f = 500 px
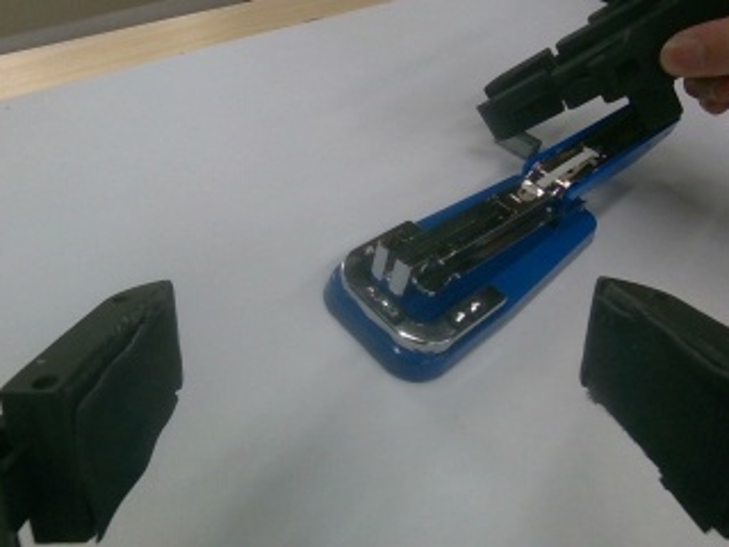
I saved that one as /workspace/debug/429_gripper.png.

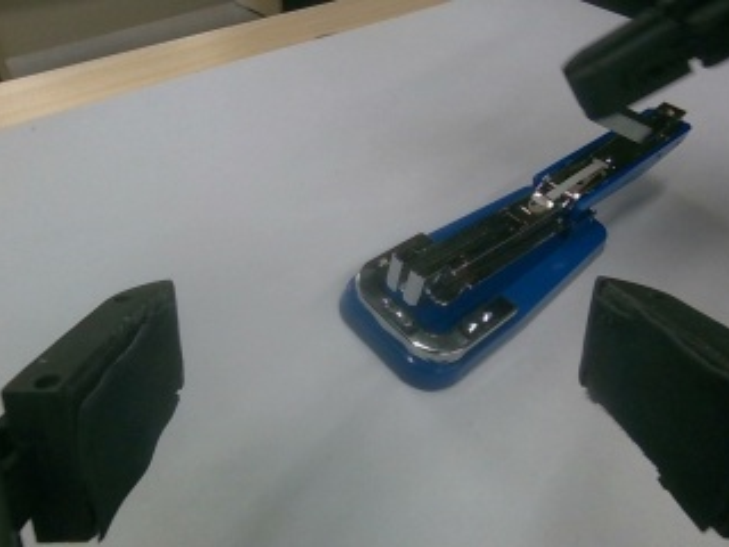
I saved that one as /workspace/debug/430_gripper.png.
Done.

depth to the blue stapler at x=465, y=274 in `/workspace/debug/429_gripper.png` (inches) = 7.3
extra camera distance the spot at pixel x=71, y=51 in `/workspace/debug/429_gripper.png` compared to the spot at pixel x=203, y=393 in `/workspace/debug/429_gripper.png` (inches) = 7.1
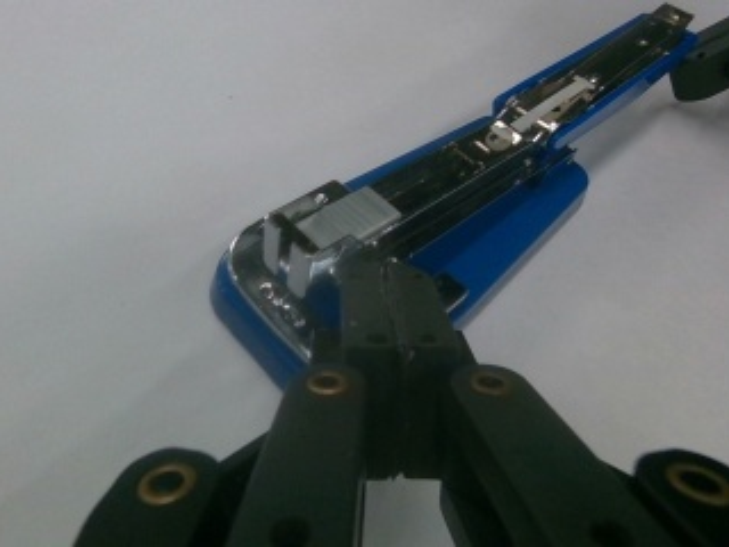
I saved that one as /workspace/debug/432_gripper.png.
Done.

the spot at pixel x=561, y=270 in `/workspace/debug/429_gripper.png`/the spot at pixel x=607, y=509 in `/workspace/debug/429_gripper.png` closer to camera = spot at pixel x=607, y=509 in `/workspace/debug/429_gripper.png`
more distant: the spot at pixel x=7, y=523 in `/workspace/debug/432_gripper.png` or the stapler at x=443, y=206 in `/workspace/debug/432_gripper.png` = stapler at x=443, y=206 in `/workspace/debug/432_gripper.png`
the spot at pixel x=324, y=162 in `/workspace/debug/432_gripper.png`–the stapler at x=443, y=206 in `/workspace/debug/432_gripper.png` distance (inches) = 2.4
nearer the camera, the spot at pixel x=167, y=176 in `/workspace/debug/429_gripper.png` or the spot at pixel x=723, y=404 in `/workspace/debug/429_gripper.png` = spot at pixel x=723, y=404 in `/workspace/debug/429_gripper.png`
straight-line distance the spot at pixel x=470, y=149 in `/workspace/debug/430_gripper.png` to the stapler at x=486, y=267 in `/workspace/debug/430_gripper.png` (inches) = 5.1
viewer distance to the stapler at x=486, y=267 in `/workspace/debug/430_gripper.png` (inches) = 7.6
